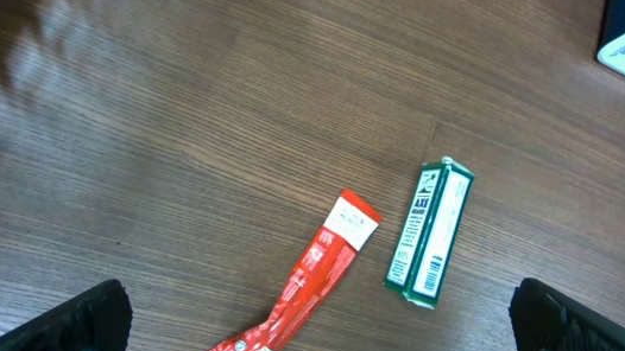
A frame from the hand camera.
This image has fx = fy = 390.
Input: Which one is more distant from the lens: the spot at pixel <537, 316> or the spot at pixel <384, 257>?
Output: The spot at pixel <384, 257>
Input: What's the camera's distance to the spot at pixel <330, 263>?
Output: 10.1 inches
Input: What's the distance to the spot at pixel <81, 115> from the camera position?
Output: 9.5 inches
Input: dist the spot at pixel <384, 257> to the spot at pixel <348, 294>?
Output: 1.5 inches
